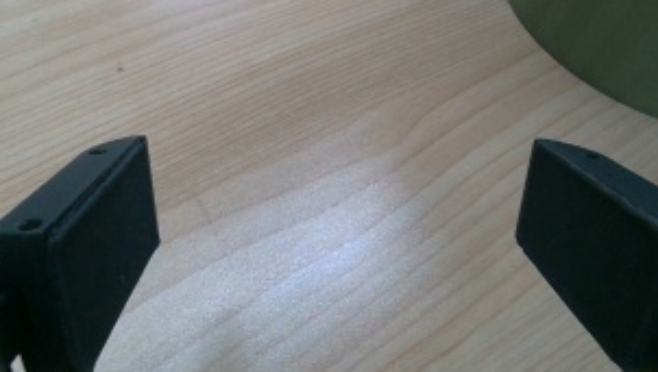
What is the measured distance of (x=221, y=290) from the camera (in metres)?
0.15

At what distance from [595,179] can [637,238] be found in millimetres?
14

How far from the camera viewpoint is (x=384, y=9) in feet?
0.69

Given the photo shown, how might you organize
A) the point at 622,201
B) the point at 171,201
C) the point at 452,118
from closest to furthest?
the point at 622,201 < the point at 171,201 < the point at 452,118

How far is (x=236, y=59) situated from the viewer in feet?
0.63

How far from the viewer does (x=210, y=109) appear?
17.9cm

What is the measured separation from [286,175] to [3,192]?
3.87 inches

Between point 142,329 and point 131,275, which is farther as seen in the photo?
point 142,329

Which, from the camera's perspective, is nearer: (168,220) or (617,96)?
(168,220)

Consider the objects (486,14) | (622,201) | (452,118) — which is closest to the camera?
(622,201)

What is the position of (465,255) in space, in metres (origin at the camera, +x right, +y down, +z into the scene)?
(0.045, 0.023, 0.158)

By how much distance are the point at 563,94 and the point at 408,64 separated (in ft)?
0.21

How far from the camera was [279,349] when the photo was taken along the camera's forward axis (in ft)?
0.46

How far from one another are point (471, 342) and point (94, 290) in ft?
0.36

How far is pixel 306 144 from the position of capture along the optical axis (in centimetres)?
17.5

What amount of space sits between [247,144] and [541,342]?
11.7 cm

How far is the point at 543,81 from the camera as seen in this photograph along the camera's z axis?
0.20 meters

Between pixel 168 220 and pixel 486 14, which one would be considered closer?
pixel 168 220

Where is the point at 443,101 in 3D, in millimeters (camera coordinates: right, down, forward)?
(45, -33, 187)

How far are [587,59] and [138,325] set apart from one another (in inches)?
7.49

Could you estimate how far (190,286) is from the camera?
148 millimetres

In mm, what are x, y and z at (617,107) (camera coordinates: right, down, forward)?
(115, -31, 191)

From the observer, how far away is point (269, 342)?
14.2 centimetres
